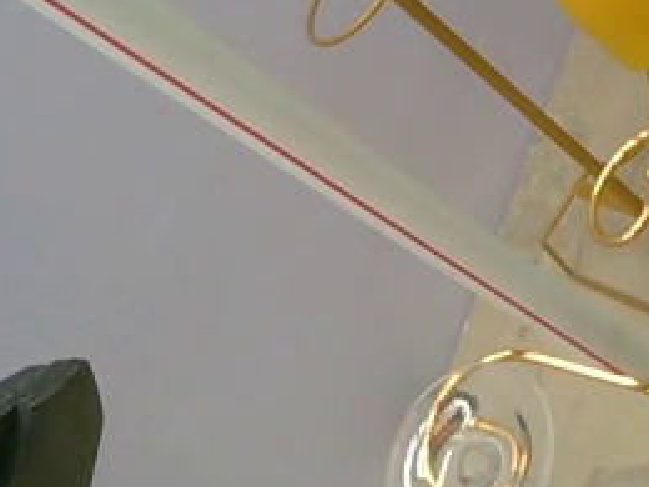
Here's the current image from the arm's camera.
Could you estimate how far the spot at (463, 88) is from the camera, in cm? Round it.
90

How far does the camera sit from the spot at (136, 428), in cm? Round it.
73

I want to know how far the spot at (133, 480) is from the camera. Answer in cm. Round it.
73

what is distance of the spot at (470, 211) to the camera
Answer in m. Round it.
0.90

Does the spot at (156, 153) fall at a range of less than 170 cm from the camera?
yes

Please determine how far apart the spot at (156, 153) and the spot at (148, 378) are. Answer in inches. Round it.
6

